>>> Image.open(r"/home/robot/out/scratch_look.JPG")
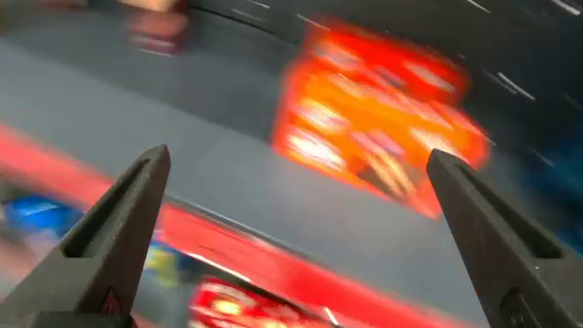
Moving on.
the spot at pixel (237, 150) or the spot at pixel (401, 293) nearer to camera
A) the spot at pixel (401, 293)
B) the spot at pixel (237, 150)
A) the spot at pixel (401, 293)
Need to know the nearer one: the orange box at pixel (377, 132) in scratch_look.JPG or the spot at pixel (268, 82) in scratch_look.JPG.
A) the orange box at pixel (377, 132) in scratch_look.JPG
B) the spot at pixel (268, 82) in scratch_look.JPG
A) the orange box at pixel (377, 132) in scratch_look.JPG
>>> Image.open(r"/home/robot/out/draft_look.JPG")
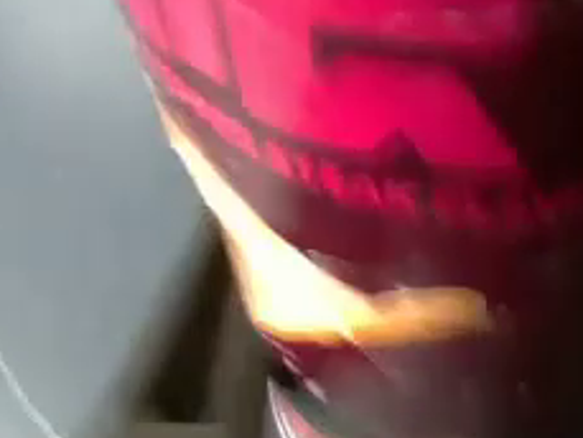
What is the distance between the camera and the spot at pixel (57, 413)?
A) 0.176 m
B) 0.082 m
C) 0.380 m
A) 0.176 m
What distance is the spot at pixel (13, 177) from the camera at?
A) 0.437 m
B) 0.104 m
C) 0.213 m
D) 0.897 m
C) 0.213 m
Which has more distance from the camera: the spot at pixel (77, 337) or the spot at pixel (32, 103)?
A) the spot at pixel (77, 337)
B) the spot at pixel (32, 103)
B) the spot at pixel (32, 103)
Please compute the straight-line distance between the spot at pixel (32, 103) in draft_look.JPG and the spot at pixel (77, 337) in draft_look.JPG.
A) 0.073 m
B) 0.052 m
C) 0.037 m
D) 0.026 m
A) 0.073 m
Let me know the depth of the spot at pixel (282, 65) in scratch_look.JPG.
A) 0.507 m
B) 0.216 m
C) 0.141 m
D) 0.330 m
A) 0.507 m
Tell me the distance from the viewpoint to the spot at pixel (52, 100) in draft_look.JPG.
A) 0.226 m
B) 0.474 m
A) 0.226 m
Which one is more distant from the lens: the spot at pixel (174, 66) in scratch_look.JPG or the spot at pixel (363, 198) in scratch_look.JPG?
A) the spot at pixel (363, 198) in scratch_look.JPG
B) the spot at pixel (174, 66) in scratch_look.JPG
B) the spot at pixel (174, 66) in scratch_look.JPG
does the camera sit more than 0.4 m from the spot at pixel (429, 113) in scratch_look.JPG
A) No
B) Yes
A) No
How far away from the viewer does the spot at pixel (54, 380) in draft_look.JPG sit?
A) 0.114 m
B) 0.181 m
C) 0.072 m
B) 0.181 m
